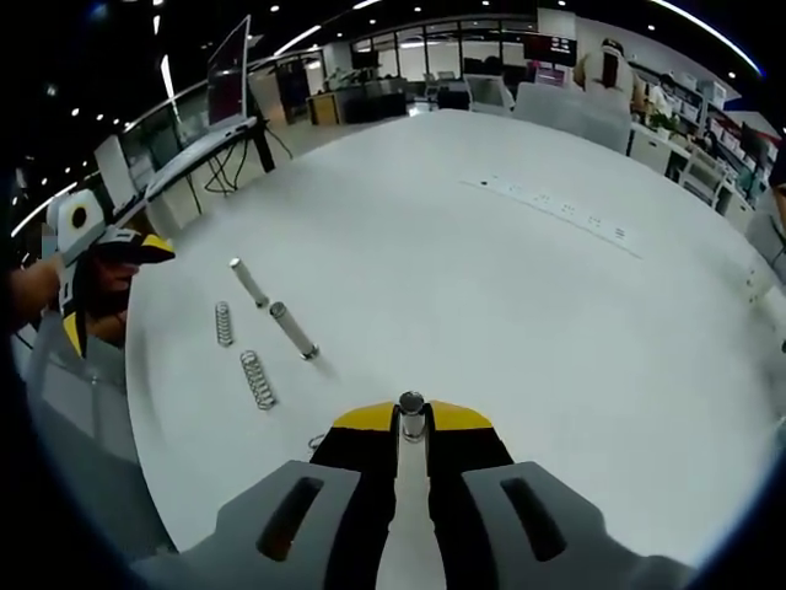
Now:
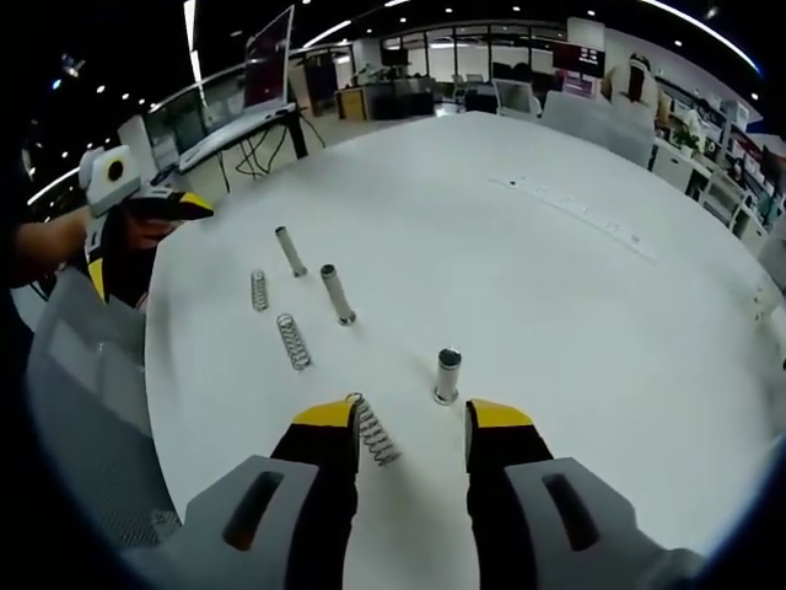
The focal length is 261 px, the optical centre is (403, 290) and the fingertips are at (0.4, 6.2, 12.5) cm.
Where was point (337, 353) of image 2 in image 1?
[301, 390]
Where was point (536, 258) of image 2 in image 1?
[512, 267]
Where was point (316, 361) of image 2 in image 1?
[281, 400]
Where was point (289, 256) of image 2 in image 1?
[248, 288]
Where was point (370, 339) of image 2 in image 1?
[334, 373]
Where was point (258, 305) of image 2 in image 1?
[223, 340]
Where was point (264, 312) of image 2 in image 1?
[230, 348]
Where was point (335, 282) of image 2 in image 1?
[289, 319]
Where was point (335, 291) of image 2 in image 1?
[292, 328]
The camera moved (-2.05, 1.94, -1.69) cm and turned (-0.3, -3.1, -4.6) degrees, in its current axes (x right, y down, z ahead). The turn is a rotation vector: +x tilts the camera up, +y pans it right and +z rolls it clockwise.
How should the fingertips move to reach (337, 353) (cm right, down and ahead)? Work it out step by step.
Same point in image 1: (301, 390)
Lens distortion: too large to triangulate
Estimated depth: about 19.7 cm
Right of the camera: about -5.2 cm
Down from the camera: about 5.0 cm
From the fingertips = (right, down, depth) - fingertips = (-5.2, 5.0, 19.7) - (0.4, 6.2, 12.5) = (-5.6, -1.2, 7.2) cm
If I closed now, would that point be between the fingertips? no
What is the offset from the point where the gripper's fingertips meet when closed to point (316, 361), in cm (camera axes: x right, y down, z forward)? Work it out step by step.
Same point in image 1: (281, 400)
Lens distortion: too large to triangulate
Estimated depth: about 19.3 cm
Right of the camera: about -6.9 cm
Down from the camera: about 5.7 cm
From the fingertips = (right, down, depth) - fingertips = (-6.9, 5.7, 19.3) - (0.4, 6.2, 12.5) = (-7.3, -0.5, 6.8) cm
If I closed now, would that point be between the fingertips? no
